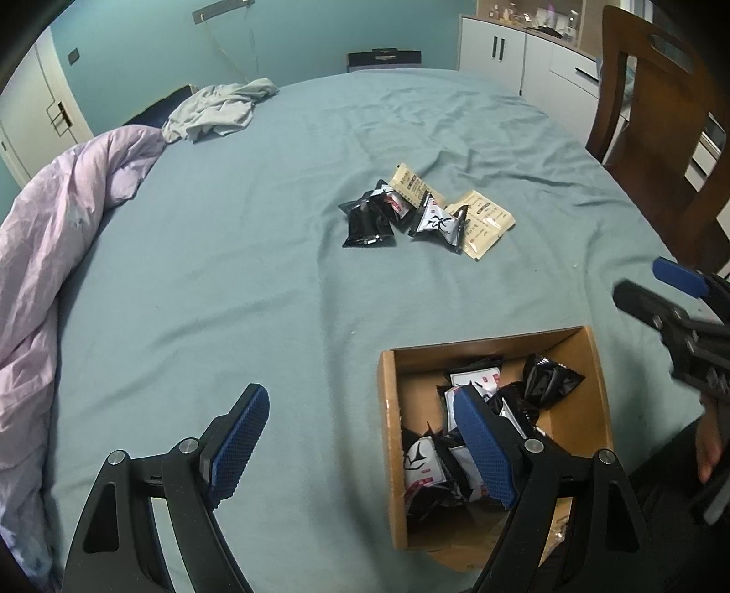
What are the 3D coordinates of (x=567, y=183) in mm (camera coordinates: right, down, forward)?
(353, -220, 354)

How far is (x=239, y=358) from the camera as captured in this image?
0.25m

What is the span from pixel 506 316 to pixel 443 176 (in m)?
0.22

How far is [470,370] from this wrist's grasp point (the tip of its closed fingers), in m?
0.12

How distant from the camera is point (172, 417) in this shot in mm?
226

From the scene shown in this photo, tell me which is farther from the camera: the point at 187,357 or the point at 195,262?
the point at 195,262

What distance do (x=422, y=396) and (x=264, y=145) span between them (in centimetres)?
50.1

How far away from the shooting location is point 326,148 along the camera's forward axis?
41.2cm

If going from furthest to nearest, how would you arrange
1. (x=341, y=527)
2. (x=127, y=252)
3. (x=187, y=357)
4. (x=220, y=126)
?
(x=220, y=126) → (x=127, y=252) → (x=187, y=357) → (x=341, y=527)

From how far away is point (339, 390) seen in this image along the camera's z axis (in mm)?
237

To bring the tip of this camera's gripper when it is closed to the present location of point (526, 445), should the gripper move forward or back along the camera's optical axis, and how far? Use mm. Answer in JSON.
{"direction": "back", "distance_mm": 61}

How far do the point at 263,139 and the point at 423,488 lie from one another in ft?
1.94

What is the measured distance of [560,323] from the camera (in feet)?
0.83

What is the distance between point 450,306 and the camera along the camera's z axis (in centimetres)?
27.1

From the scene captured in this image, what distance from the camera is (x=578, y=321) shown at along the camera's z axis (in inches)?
9.87

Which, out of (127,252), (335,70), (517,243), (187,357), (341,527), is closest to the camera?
(341,527)

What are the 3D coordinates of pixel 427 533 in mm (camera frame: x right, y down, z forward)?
(45, 154, 147)

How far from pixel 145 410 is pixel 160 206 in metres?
0.37

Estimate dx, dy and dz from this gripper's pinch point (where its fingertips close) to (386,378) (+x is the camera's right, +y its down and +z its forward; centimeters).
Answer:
(1.4, 0.5, 3.3)

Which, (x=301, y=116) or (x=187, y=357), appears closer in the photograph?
(x=187, y=357)

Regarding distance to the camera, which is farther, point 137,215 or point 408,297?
point 137,215

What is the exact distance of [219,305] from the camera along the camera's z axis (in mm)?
282

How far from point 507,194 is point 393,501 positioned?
39.3 centimetres

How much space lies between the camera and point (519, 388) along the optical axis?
0.682 feet

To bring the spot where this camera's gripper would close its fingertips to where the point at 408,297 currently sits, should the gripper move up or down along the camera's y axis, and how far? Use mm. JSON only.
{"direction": "up", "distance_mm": 48}

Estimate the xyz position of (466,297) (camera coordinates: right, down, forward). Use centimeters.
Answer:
(10.6, -1.4, 27.4)

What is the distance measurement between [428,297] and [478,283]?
5.9 centimetres
